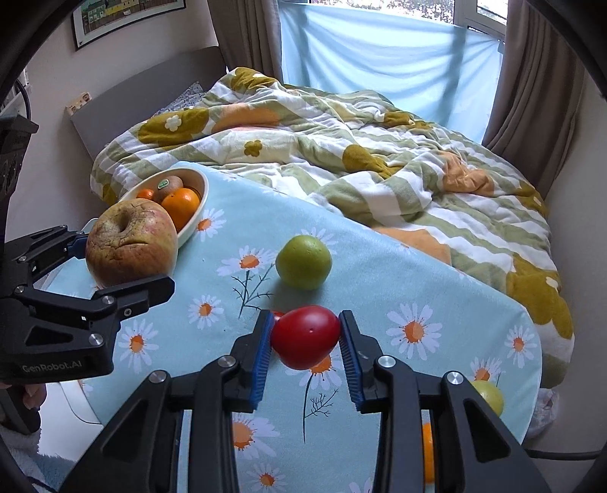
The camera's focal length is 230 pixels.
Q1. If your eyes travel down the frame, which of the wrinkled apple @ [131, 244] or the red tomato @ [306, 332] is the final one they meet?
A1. the red tomato

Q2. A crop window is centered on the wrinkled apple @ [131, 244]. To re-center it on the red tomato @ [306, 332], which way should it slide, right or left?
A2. right

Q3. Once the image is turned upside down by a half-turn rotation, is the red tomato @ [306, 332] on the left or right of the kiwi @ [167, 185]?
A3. left

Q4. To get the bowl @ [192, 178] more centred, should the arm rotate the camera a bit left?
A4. yes

